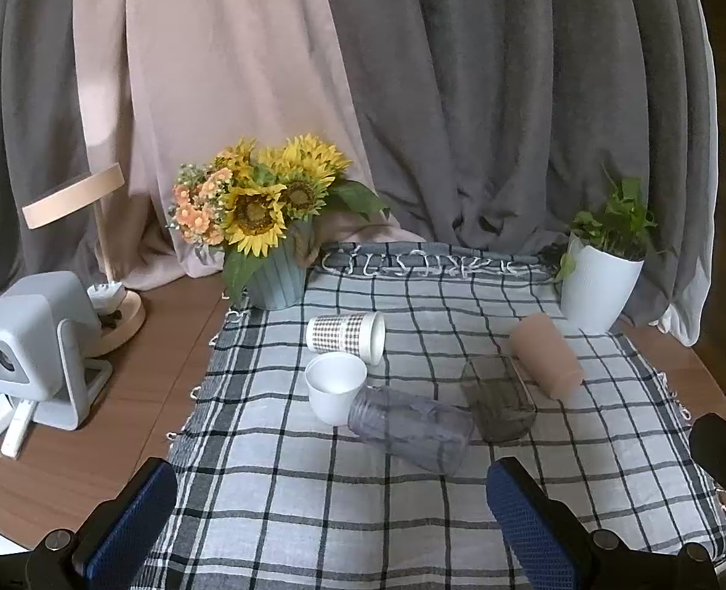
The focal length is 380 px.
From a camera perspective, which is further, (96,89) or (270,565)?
(96,89)

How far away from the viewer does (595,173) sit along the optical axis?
0.57 meters

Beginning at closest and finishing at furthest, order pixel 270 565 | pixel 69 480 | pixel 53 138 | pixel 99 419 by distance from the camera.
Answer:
pixel 270 565 < pixel 69 480 < pixel 99 419 < pixel 53 138

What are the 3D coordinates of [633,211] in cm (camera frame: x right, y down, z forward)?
(40.3, -14.0, 44.9)

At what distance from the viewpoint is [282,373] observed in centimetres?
48.2

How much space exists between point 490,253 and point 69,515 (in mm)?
793

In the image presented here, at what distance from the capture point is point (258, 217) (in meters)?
0.46

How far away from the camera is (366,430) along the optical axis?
0.37 meters

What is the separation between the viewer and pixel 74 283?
38.7cm

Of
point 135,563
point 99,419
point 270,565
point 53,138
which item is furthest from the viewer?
point 53,138

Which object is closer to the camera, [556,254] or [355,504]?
[355,504]

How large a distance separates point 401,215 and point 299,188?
31.6 cm

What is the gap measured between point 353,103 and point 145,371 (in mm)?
573

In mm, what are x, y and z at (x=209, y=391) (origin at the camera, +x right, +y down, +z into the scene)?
(-199, 122, 450)

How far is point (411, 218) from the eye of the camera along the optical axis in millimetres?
745

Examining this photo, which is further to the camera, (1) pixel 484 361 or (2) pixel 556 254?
(2) pixel 556 254

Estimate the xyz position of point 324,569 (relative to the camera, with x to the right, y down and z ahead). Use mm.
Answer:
(-30, 237, 264)

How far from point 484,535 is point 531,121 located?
576 millimetres

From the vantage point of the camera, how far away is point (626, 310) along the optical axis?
60.7cm

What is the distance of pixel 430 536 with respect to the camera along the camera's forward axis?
29.4cm

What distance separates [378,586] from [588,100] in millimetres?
746

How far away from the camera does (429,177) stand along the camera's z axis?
0.63 metres

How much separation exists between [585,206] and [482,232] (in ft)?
0.72
